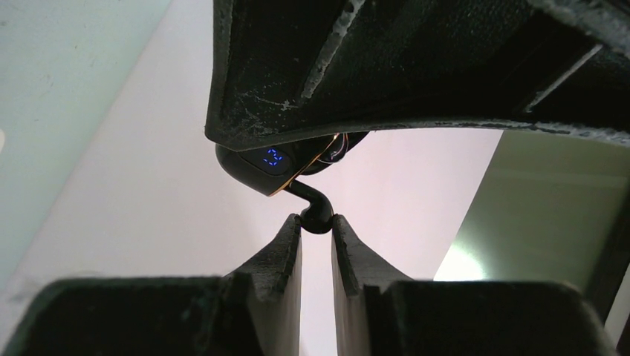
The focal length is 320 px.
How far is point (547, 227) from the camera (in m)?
1.508
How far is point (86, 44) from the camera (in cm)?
42.2
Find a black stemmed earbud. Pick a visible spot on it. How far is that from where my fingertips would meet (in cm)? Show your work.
Where the fingertips would meet: at (316, 216), depth ≈ 14.9 cm
Black stemmed earbud: at (316, 216), depth ≈ 13.9 cm
Ahead = object depth - fingertip depth = 13.9 - 14.9 = -1.0 cm
Right of the fingertips ≈ 0.0 cm
Down from the fingertips ≈ -0.1 cm
Total distance = √(ahead² + right² + down²) = √((-1.0)² + 0.0² + (-0.1)²) = 1.0 cm
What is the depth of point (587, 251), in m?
1.526
